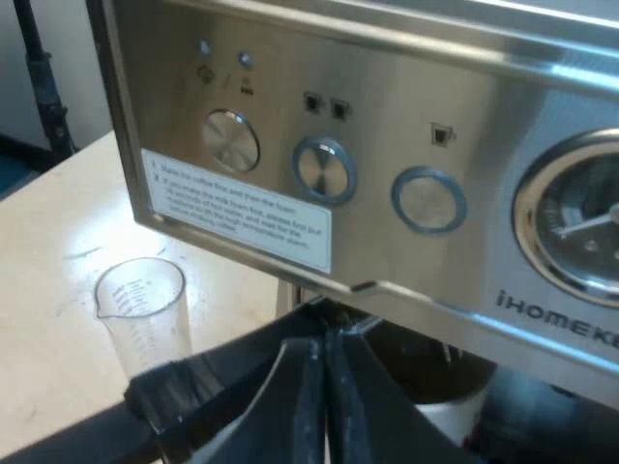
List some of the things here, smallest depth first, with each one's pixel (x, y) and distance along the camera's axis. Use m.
- silver espresso machine: [447, 171]; 0.147 m
- white cup: [449, 386]; 0.261 m
- clear measuring cup: [141, 303]; 0.376 m
- black metal stand: [51, 111]; 1.048 m

